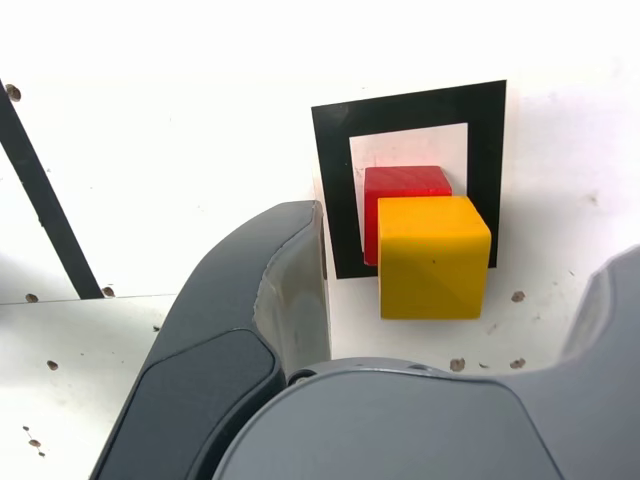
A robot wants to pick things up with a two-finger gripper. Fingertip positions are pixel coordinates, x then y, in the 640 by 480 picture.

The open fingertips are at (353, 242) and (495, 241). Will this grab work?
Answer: Yes

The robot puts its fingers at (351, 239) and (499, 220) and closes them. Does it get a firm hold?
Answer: Yes

